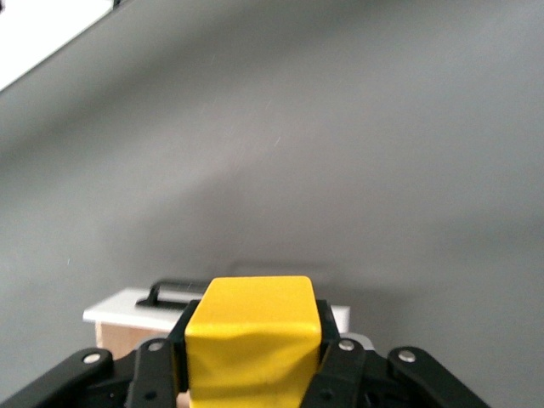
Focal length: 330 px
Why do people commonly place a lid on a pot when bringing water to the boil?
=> A lid traps heat inside the pot, so the water boils more quickly.
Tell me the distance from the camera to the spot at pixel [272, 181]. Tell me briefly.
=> About 50.6 centimetres.
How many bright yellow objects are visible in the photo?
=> There is one bright yellow object visible.
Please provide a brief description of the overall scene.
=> A yellow block-like object sits between black mechanical arms at the bottom of the view. Behind it is a white-topped, box-like item with a light brown side and a black handle. Most of the background is a plain grey surface, with a bright white area in the upper left corner.
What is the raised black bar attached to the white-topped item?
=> A handle
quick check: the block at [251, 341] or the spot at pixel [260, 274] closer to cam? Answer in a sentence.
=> That would be the block at [251, 341].
